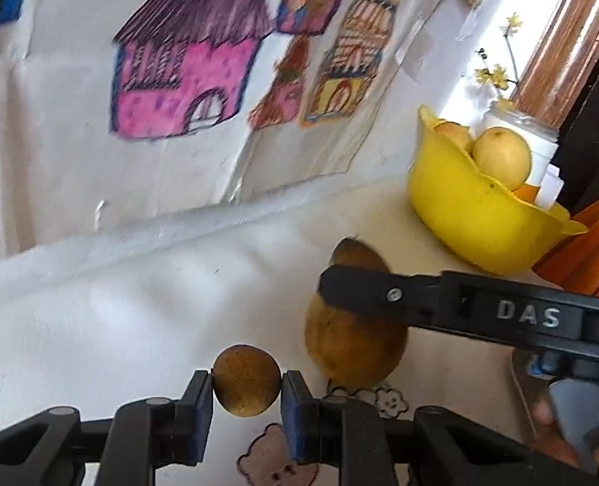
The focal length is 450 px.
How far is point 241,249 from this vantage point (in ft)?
0.91

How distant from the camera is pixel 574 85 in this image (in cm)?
44.7

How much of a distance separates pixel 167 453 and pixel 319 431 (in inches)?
1.47

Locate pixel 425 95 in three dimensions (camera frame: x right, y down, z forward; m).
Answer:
(0.138, -0.160, 0.446)

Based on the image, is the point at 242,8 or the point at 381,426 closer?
the point at 381,426

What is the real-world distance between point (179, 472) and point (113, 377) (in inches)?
1.93

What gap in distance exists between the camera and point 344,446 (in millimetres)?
81

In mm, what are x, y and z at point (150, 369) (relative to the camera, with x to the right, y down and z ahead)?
(-64, 55, 177)

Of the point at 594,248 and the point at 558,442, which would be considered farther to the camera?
the point at 594,248

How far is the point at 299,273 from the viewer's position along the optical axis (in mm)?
287

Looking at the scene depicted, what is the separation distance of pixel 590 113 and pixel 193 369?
29.83 inches

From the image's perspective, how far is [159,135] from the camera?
182 millimetres

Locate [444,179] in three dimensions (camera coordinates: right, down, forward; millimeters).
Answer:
(137, -61, 399)

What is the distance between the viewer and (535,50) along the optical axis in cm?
46.0

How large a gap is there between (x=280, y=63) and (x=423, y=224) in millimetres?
282

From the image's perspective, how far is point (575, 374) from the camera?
15.1cm

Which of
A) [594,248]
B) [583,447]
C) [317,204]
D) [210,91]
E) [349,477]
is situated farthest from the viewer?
[594,248]

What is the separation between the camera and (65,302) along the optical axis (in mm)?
181

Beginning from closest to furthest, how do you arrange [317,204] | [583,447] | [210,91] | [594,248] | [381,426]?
[381,426] → [583,447] → [210,91] → [317,204] → [594,248]

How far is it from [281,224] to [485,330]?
211 mm

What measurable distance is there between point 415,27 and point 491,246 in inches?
8.20

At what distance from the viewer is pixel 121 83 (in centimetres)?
15.2

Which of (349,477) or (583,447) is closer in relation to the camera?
(349,477)
